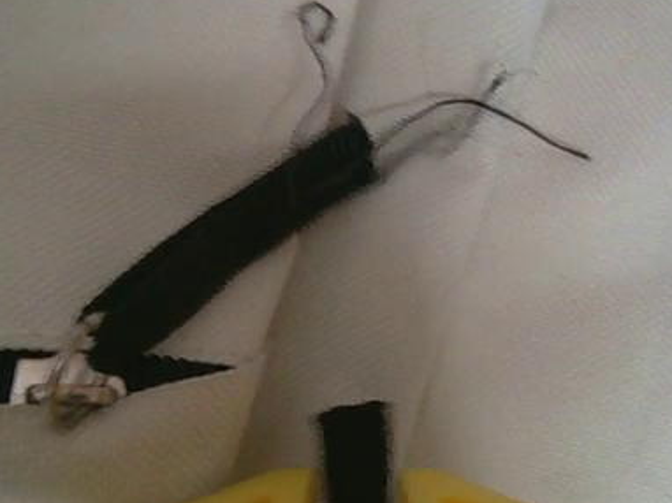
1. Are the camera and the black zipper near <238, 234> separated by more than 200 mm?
no
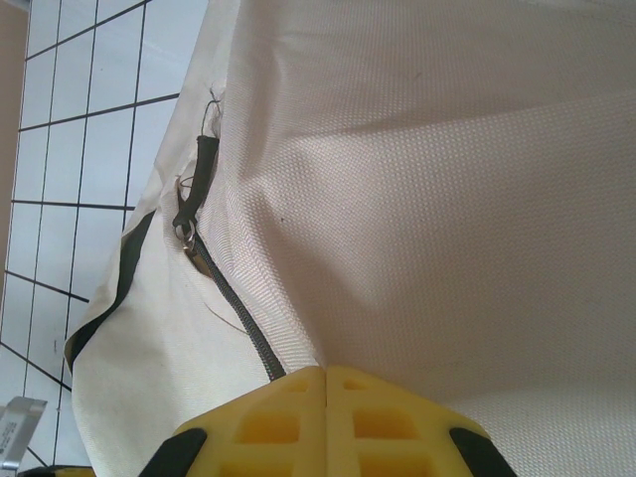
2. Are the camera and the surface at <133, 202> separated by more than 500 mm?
no
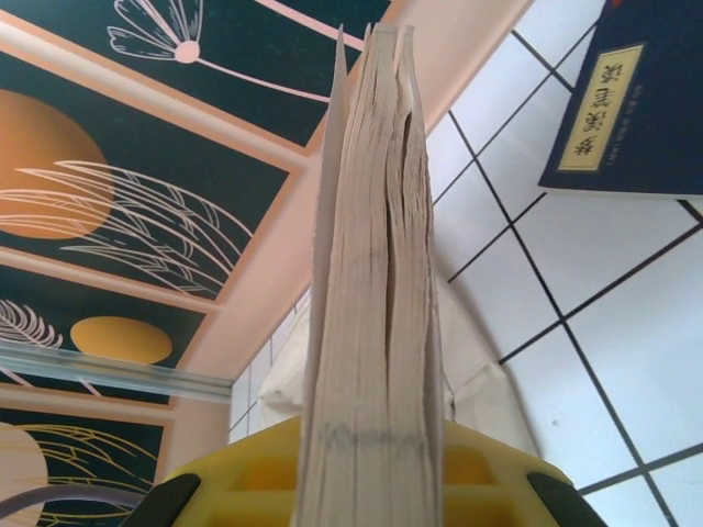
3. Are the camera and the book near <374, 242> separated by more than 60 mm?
yes
